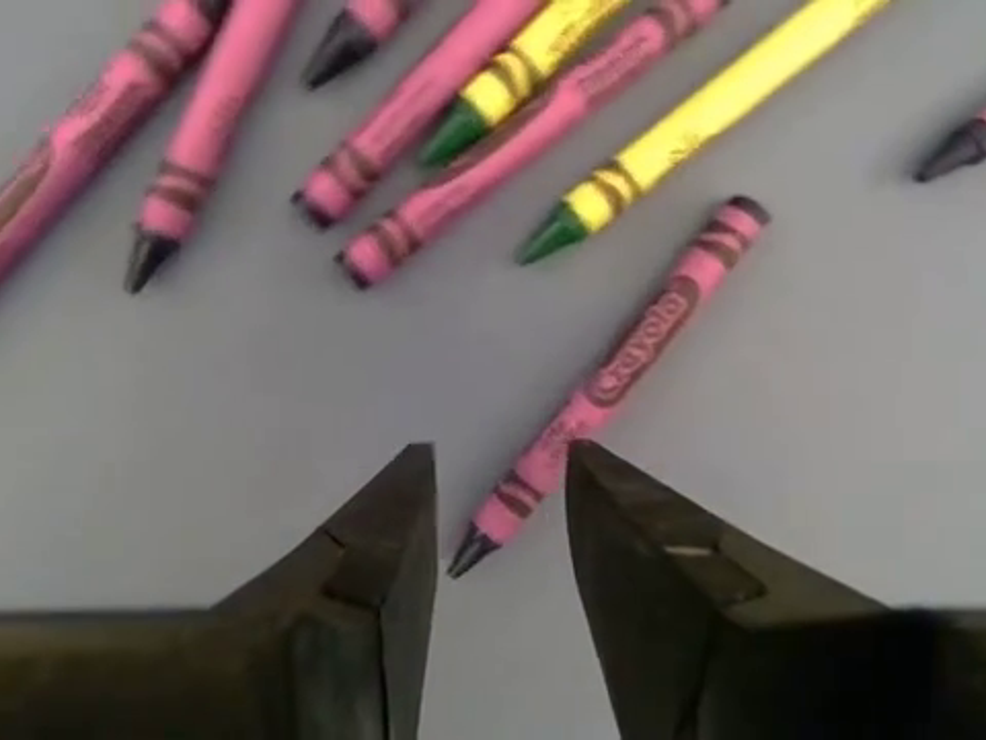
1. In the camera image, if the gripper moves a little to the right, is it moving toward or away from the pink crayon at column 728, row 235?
Toward.
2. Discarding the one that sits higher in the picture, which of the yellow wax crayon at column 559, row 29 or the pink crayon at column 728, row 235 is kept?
The pink crayon.
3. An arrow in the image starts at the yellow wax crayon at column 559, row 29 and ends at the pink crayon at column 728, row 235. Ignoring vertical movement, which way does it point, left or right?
Right.
